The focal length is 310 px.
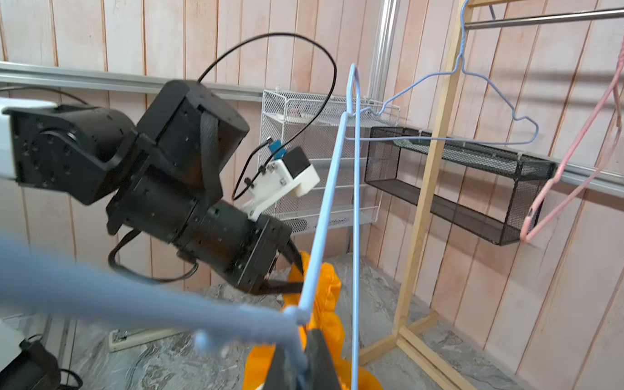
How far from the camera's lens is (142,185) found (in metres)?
0.242

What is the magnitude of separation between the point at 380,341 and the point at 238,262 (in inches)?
16.86

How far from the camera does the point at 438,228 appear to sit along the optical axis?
77.3 centimetres

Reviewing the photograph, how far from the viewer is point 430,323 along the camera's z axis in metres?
0.702

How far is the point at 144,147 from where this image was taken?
23.6 cm

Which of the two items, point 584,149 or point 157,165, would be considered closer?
point 157,165

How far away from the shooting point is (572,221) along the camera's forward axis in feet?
1.795

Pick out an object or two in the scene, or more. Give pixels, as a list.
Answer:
- stiff pale-blue wire hanger (253, 318)

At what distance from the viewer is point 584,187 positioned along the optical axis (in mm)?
531

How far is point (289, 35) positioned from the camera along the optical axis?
67.1 cm

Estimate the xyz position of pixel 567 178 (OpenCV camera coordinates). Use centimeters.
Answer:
(41.6, -2.7, 51.2)

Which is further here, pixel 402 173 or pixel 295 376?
pixel 402 173

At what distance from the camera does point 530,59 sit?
0.572 m

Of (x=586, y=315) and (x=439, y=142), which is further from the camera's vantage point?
(x=586, y=315)

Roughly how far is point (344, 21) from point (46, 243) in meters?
0.807

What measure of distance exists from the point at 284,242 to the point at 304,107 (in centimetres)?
40.9

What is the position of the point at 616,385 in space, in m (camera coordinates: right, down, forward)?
(0.481, 0.278, 0.520)

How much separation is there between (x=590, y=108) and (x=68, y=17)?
35.10 inches
